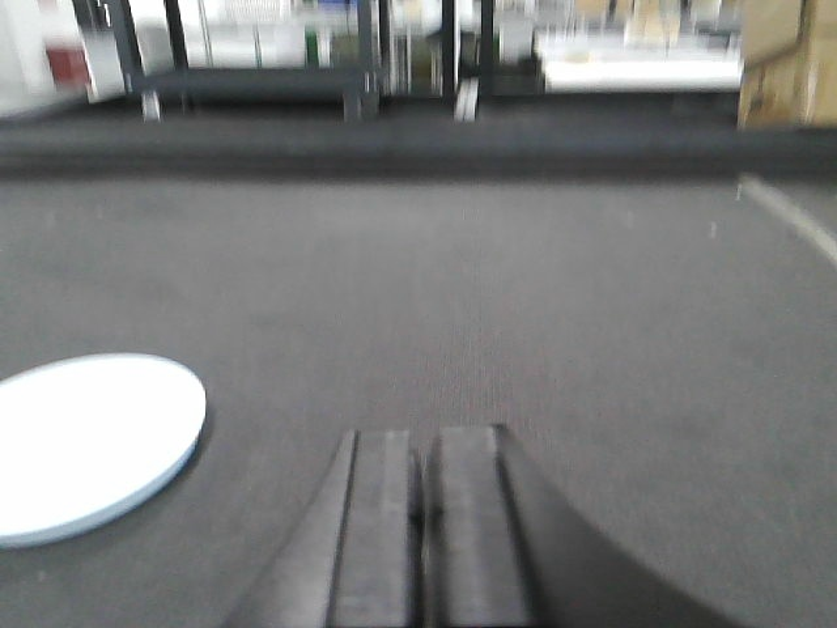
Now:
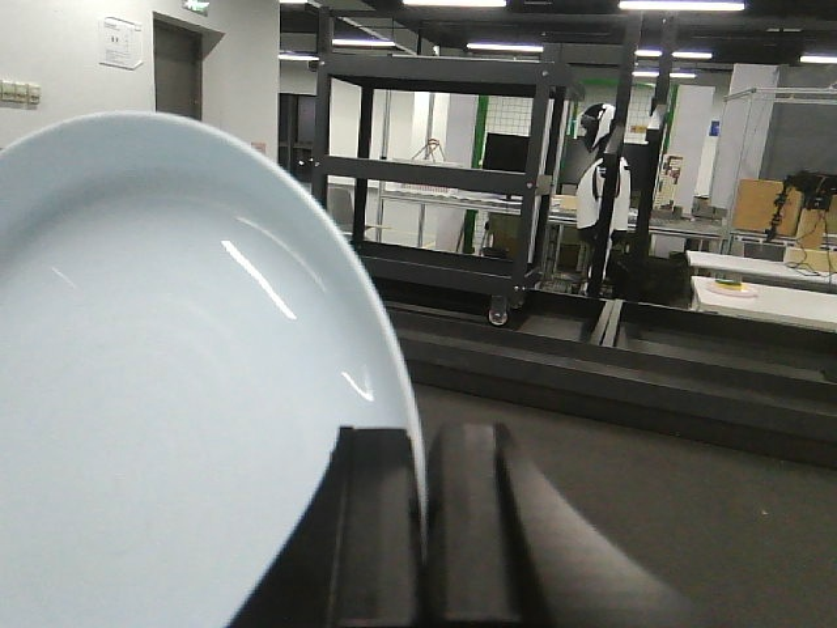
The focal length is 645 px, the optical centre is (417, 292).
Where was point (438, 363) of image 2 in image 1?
[291, 155]
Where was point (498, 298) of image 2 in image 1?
[352, 98]
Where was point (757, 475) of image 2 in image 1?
[620, 195]
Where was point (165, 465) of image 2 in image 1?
out of view
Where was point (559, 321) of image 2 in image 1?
[418, 114]
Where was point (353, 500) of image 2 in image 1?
on the gripper
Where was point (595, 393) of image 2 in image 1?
[460, 151]
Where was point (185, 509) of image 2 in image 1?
out of view
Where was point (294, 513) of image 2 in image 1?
out of view
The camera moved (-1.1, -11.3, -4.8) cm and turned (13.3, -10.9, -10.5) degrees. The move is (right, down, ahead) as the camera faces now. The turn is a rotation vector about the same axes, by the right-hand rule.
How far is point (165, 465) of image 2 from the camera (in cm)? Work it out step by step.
Same point in image 1: out of view, so can't triangulate
Estimated depth ≈ 16.3 cm
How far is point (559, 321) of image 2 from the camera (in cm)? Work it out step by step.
Same point in image 1: (418, 114)
Lens distortion: small
Without the rotation = (418, 114) rotated by (-13.3, 10.9, 10.5) degrees = (559, 280)
Parallax in y = 280 − 321 = -41 px
Pixels from centre = 280 − 292 = -12 px
Depth = (focal length × move down − pixels from centre × move ahead) ÷ parallax = (645 × (-11.3) − (-12) × (-4.8)) ÷ (-41) = (-7288.5 − 57.6) ÷ (-41) = -7346.1 ÷ (-41) = 179.2 cm
